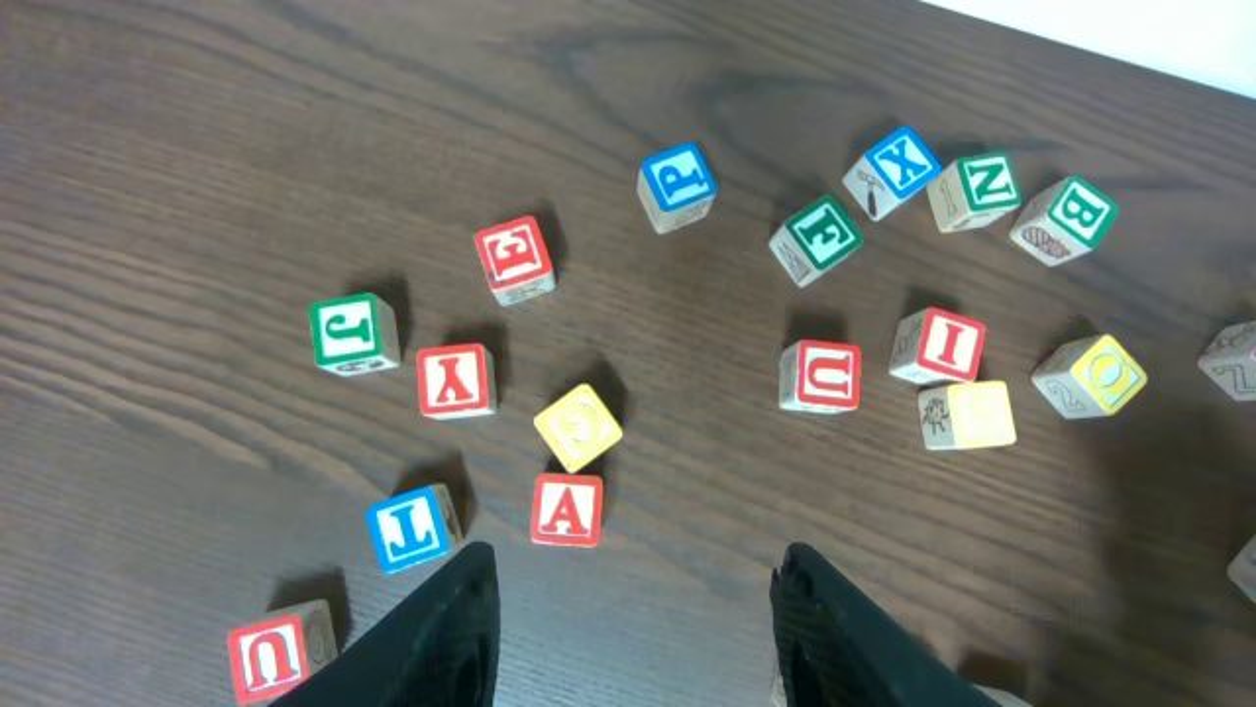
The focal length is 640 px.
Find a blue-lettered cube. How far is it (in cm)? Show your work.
Location: (895, 167)
Opposite edges: (872, 147), (908, 196)
Span in pixels = √((908 − 872)² + (196 − 147)²) = 61 px
Physical span ≈ 3.0 cm
Depth = focal length × physical span / span in pixels = 640 × 3.0 / 61 = 31.5 cm
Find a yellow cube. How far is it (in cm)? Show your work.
Location: (577, 425)
Opposite edges: (559, 401), (598, 455)
Span in pixels = √((598 − 559)² + (455 − 401)²) = 67 px
Physical span ≈ 3.0 cm
Depth = focal length × physical span / span in pixels = 640 × 3.0 / 67 = 28.7 cm
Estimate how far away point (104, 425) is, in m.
0.30
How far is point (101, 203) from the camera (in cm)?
32.1
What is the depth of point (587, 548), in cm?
30.7
